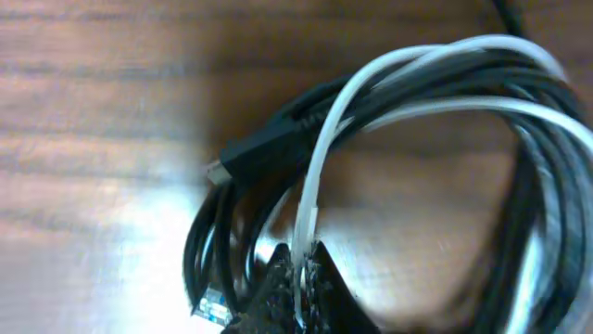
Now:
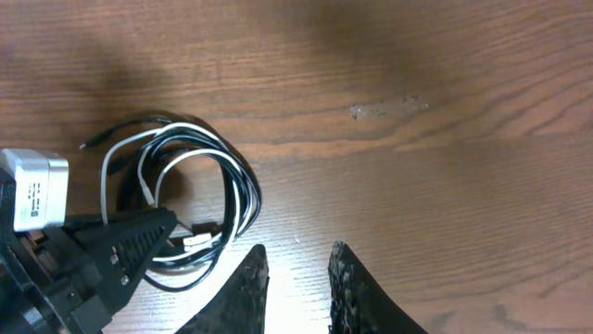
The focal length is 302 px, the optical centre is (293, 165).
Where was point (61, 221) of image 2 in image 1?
moved
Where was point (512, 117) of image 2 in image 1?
out of view
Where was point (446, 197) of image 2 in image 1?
out of view
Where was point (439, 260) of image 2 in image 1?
out of view
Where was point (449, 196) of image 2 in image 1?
out of view
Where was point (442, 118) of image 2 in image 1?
out of view
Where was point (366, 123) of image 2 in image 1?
out of view
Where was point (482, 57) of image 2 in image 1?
out of view
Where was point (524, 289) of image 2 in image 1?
out of view
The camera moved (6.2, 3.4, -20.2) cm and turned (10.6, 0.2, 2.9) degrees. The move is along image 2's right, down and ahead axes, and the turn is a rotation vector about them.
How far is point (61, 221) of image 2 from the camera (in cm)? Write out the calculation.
Match in image 1: it moved, so can't triangulate
Depth by eye ≈ 18.6 cm
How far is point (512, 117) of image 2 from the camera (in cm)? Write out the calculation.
Match in image 1: out of view, so can't triangulate
Depth by eye ≈ 31.7 cm
